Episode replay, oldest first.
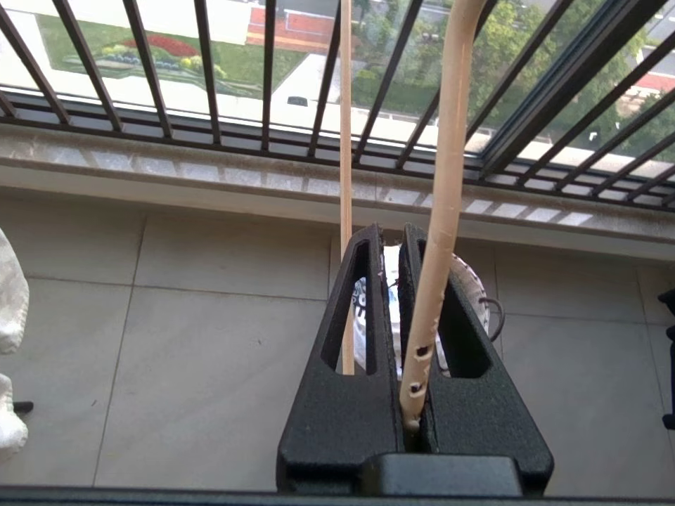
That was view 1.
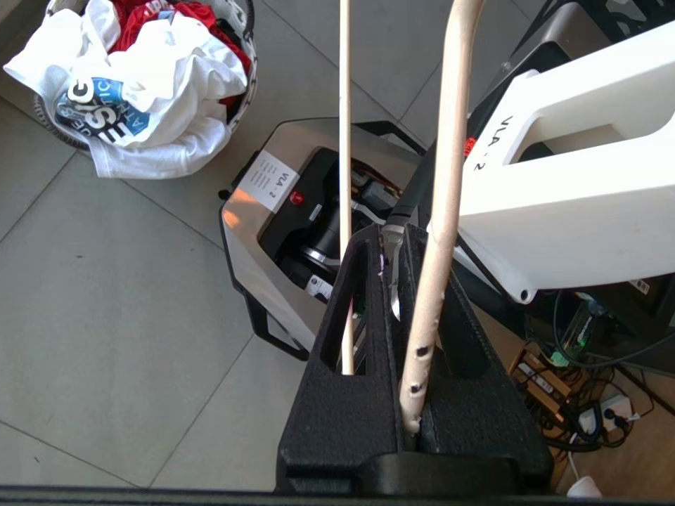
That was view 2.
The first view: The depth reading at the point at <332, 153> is 126 cm.
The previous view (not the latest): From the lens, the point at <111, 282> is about 135 cm away.
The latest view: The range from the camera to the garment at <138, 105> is 73 cm.
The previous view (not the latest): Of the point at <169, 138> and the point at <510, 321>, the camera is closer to the point at <169, 138>.
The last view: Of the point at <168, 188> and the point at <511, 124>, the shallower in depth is the point at <511, 124>.
